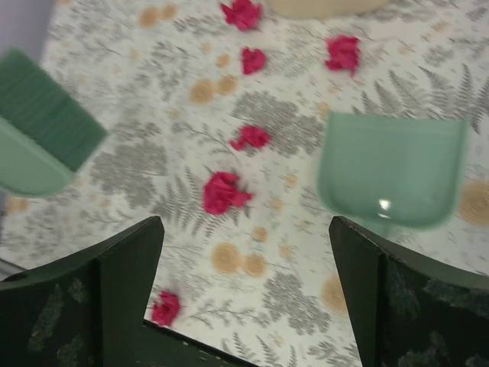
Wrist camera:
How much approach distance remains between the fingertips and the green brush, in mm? approx. 150 millimeters
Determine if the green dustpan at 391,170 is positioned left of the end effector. no
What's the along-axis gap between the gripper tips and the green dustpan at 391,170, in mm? approx. 146 millimeters
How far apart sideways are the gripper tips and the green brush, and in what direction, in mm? left 195 millimeters
